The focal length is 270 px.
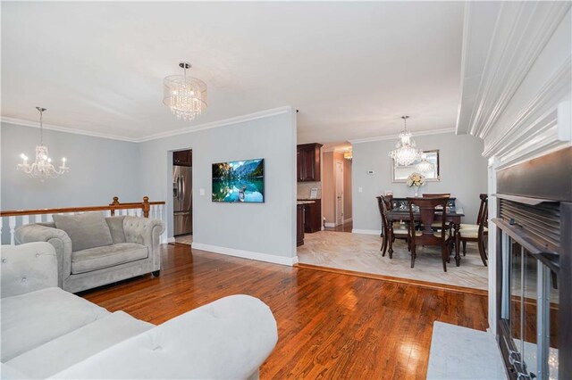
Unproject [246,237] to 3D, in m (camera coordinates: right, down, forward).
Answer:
(-0.69, 0.83, 4.61)

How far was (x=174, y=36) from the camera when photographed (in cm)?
221

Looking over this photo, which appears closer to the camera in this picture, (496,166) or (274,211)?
(496,166)

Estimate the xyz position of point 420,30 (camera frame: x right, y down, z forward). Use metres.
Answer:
(1.09, -1.29, 2.15)

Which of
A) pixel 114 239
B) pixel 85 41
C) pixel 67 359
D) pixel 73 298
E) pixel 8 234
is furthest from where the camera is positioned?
pixel 8 234

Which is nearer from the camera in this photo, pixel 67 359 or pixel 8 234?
pixel 67 359

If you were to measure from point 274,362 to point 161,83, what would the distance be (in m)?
3.16

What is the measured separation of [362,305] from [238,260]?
92.0 inches

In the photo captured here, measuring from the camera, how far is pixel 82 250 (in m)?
3.19

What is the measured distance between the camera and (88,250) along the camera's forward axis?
3188mm

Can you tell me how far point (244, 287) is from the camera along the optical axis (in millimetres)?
3168

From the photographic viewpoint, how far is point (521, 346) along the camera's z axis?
1326 millimetres

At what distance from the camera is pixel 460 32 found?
2.16 metres

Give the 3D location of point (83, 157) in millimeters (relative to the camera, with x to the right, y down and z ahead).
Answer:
(-4330, -698, 5688)

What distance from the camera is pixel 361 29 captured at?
214 cm

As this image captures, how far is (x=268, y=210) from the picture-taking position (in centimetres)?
434

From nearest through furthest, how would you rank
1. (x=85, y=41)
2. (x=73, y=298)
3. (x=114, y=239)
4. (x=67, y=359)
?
(x=67, y=359) < (x=73, y=298) < (x=85, y=41) < (x=114, y=239)

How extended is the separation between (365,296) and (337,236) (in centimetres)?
366

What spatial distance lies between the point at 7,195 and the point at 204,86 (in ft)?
15.4

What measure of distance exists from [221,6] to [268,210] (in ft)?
9.73

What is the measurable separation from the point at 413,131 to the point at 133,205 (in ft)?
19.3

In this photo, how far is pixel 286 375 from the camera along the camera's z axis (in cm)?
165
